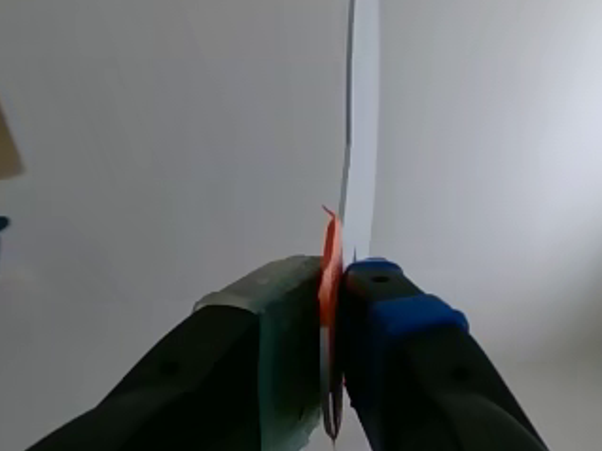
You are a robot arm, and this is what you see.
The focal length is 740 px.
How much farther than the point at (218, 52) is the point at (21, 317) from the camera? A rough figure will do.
0.3 m

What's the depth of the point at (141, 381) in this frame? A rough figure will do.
0.1 m

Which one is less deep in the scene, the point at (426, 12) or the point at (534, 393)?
the point at (426, 12)

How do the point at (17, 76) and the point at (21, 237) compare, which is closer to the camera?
the point at (17, 76)

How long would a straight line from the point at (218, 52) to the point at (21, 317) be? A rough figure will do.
0.7 m

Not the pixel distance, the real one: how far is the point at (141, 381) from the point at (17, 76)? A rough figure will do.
1.1 m

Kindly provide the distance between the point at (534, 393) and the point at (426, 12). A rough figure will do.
1.7 m

